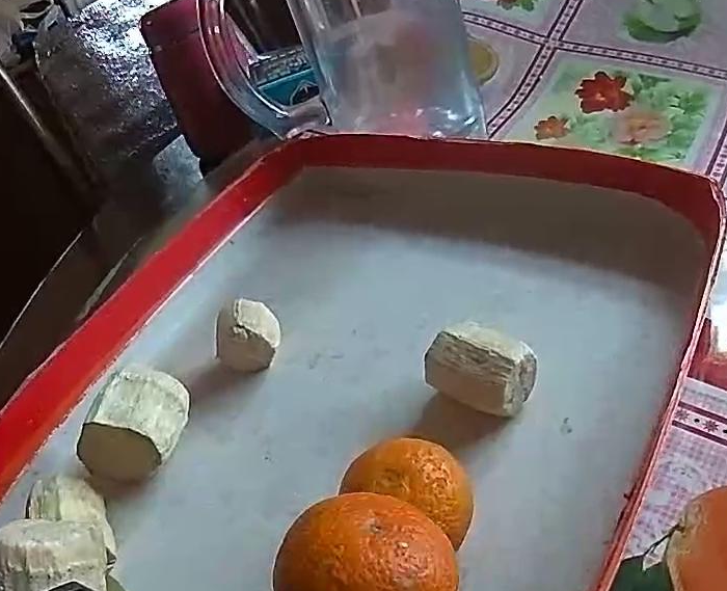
pixel 192,473 camera distance = 0.200 meters
pixel 104,363 distance to camera = 0.243 meters
pixel 420,303 z distance from camera = 0.235 meters
pixel 31,418 range from camera = 0.218 meters
less depth (pixel 661,537 vs pixel 217,286) = pixel 661,537
measured depth of pixel 72,289 = 0.405 meters
d(pixel 31,418, pixel 217,286) = 0.099 meters
pixel 420,303 to pixel 72,289 straight line = 0.276 meters
